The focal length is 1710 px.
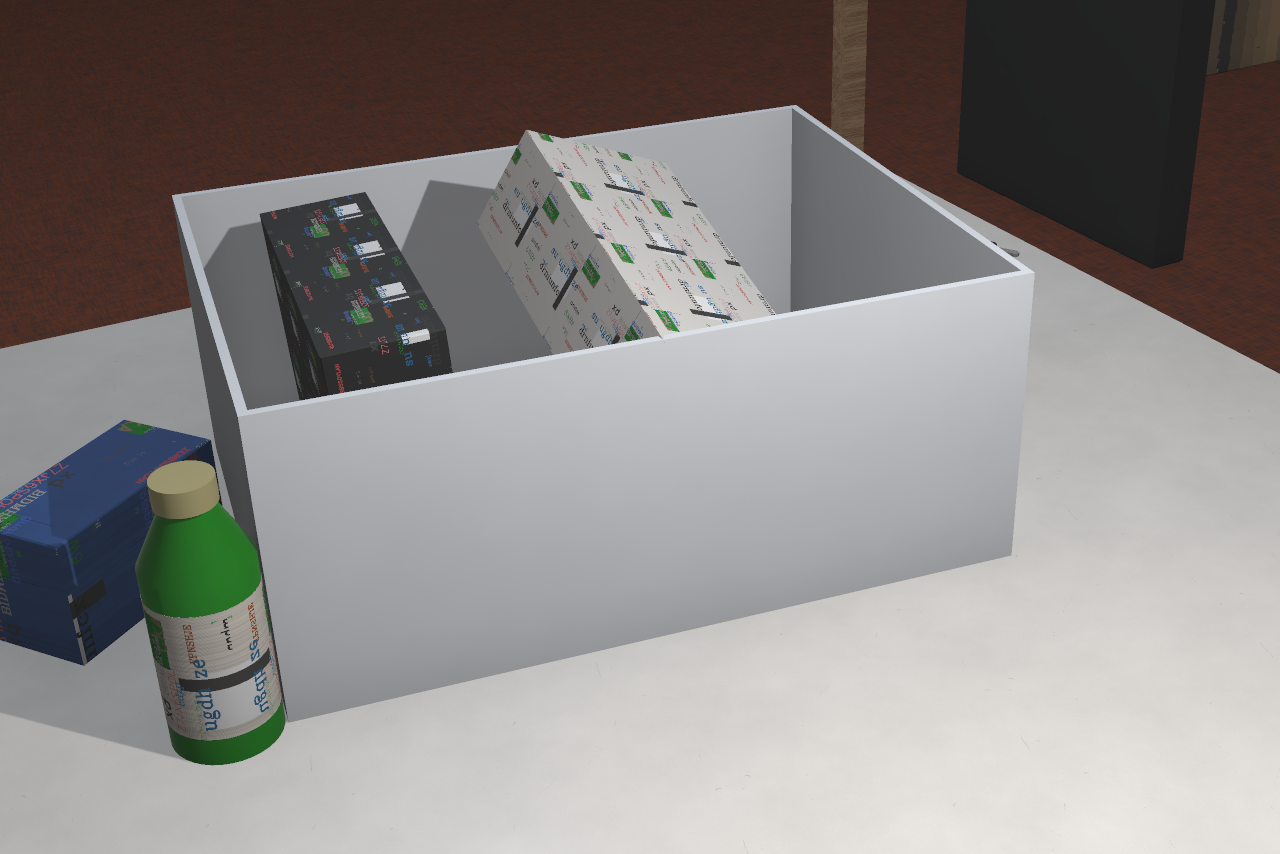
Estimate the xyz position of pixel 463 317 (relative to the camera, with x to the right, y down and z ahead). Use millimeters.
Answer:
(-114, -70, 1098)

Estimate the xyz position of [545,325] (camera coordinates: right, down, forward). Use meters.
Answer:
(-0.049, -0.053, 0.889)

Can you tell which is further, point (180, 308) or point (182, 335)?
point (180, 308)

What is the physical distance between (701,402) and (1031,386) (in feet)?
1.207

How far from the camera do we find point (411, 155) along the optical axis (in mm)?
3670

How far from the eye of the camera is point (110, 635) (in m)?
0.896

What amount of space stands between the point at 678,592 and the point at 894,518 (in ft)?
0.405

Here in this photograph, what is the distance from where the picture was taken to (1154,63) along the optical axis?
9.414 feet

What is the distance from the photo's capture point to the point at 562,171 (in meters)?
0.902

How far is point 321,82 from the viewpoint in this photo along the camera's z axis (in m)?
4.164

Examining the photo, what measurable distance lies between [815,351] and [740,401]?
0.146 feet

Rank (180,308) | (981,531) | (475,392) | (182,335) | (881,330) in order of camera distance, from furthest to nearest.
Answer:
(180,308)
(182,335)
(981,531)
(881,330)
(475,392)

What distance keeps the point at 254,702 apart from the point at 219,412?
196 mm

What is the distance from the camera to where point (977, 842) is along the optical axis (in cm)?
74.5

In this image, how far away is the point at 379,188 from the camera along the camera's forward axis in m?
1.041

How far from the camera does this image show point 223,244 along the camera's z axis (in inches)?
40.33

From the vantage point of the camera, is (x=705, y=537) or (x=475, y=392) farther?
(x=705, y=537)

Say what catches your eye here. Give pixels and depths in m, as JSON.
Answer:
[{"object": "box", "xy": [84, 541], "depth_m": 0.865}]
